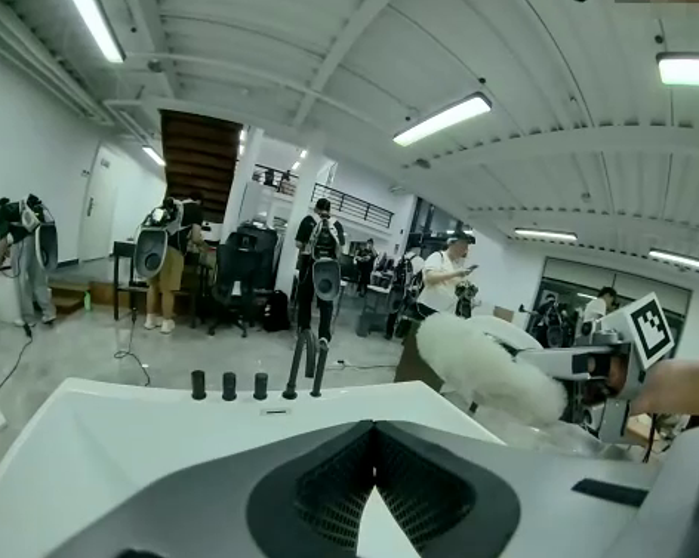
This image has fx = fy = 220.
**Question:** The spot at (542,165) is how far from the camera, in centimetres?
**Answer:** Around 213.0 cm

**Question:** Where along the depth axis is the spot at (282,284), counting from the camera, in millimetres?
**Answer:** Around 3070 mm

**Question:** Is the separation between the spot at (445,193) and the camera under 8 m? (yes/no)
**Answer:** Yes

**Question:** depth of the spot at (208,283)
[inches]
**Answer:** Around 99.7 in

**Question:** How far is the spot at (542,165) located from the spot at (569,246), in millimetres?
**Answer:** Around 3186 mm

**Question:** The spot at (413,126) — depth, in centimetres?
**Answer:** Around 201.9 cm

